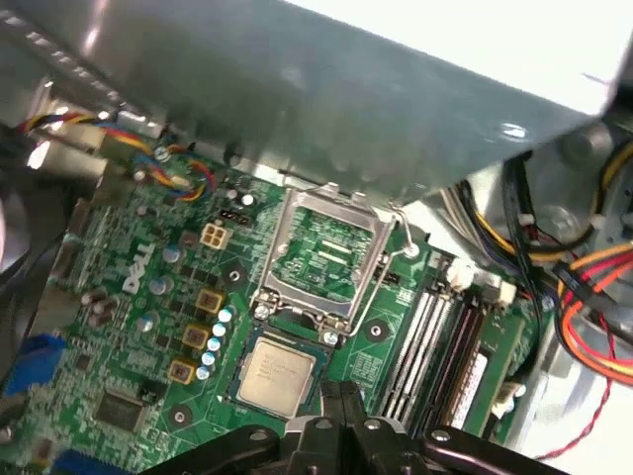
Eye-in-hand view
What distance is the spot at pixel (194, 89) from the camera at in mm?
Answer: 118
Quick one: depth of the spot at pixel (370, 45) in mm?
Answer: 58
quick check: the spot at pixel (385, 432) or the spot at pixel (507, 226) closer to cam?
Answer: spot at pixel (385, 432)
Could you work out the distance between the spot at pixel (385, 432) and the spot at pixel (194, 89) in mm?
Answer: 113
Distance from the spot at pixel (152, 401) to the spot at pixel (481, 344) in mm?
Answer: 160
need distance the spot at pixel (507, 226) to the spot at pixel (370, 45)
(Unit: mm)
Answer: 152
Along the viewing direction, how far away is the spot at pixel (152, 401) in mm?
Answer: 190
